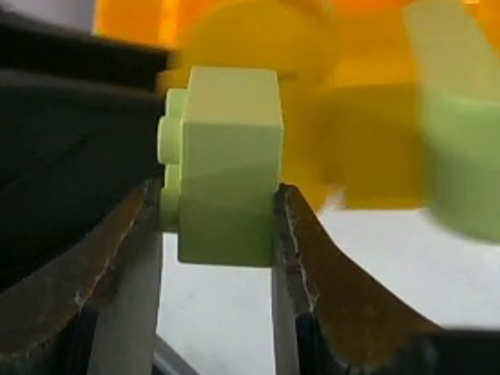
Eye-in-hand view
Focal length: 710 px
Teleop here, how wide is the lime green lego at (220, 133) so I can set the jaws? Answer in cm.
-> 2.3 centimeters
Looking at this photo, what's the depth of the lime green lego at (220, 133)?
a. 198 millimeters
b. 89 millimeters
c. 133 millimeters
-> c
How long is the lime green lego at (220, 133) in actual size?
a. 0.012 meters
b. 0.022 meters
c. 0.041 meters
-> c
